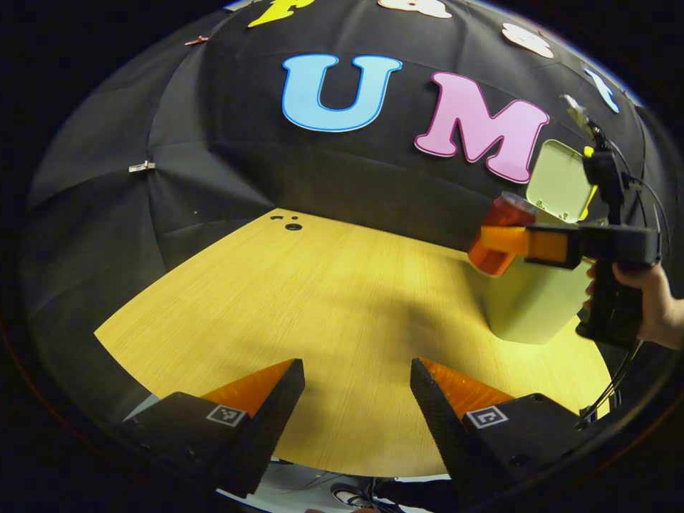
How far does the spot at pixel (x=516, y=290) lie from the point of view of this shot?

33.6 centimetres

How far does the spot at pixel (x=235, y=370) lie from the point of view of this shot?

25.4 centimetres

How far does the spot at pixel (x=455, y=362) lie from the point of view of this shot?

31.6 centimetres

How far does the spot at pixel (x=214, y=238) lie from the point of view of this shot?

76.3 centimetres

How far does the spot at pixel (x=253, y=269) lie from the point of view of this shot?

48.1 centimetres

